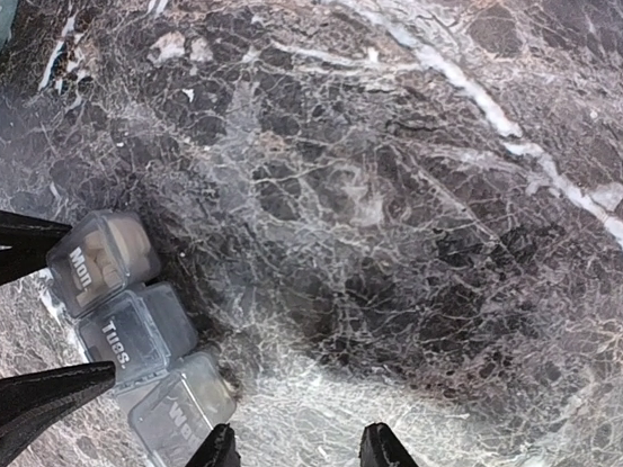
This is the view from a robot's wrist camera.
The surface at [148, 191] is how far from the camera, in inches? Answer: It's about 5.2 inches away.
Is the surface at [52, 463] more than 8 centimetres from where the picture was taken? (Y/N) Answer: Y
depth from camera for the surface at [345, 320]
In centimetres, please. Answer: Its depth is about 11.8 centimetres.
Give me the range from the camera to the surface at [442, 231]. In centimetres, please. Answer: The surface at [442, 231] sits about 10.8 centimetres away.
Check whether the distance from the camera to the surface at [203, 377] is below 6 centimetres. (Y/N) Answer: N
